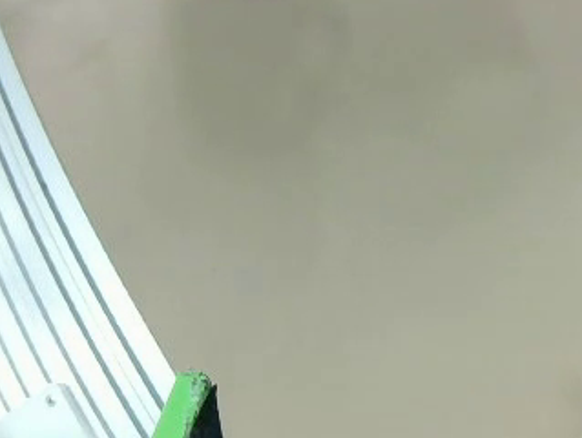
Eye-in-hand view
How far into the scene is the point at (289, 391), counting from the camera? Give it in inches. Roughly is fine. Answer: 16in
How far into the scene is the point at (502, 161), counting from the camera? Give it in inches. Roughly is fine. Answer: 16in
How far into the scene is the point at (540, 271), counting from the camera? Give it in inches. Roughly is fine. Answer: 16in
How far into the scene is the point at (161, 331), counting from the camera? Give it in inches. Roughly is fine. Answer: 17in
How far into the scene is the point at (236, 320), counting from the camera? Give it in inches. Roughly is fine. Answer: 17in
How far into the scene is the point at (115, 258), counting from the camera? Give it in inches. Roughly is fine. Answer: 18in
